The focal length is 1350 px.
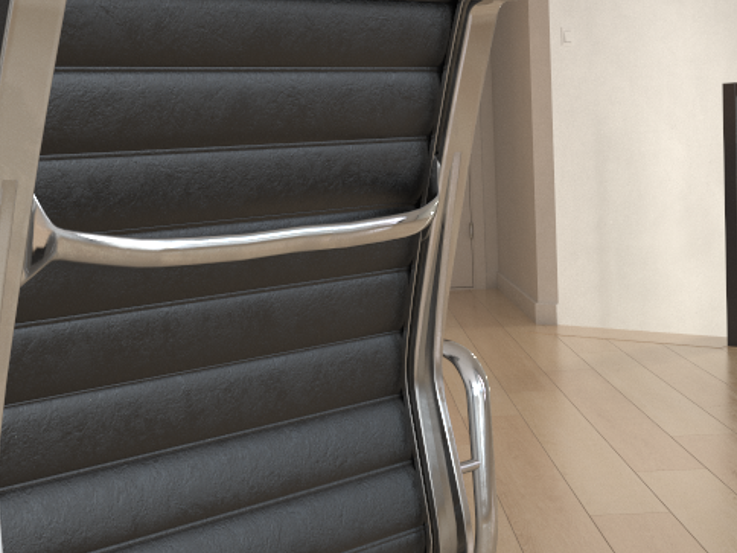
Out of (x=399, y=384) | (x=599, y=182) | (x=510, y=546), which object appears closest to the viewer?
(x=399, y=384)

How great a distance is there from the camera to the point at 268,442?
3.53 feet

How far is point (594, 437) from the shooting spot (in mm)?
3804

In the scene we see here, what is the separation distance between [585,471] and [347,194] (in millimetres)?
2489

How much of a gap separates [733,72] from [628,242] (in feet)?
4.17

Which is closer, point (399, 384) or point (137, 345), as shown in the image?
point (137, 345)

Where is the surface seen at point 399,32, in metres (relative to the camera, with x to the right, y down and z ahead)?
(0.02, -0.19, 1.05)

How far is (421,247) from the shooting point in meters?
1.15

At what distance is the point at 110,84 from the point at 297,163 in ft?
0.63

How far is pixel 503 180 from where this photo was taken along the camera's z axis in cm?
723

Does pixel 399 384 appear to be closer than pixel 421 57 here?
No

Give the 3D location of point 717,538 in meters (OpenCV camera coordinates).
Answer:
(0.72, 0.54, 2.84)

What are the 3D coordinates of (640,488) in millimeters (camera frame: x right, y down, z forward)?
(643, 503, 3253)

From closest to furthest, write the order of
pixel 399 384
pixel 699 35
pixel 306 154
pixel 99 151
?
pixel 99 151, pixel 306 154, pixel 399 384, pixel 699 35

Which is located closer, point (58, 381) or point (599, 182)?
point (58, 381)

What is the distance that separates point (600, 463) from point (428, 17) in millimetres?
2592

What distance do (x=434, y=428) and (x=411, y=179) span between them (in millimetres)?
226

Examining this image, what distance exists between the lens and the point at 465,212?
7.61 metres

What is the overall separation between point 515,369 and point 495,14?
12.9 ft

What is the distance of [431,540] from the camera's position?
3.93ft

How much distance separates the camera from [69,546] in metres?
0.94

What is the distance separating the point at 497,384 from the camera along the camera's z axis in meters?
4.68

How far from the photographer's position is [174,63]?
0.90 m
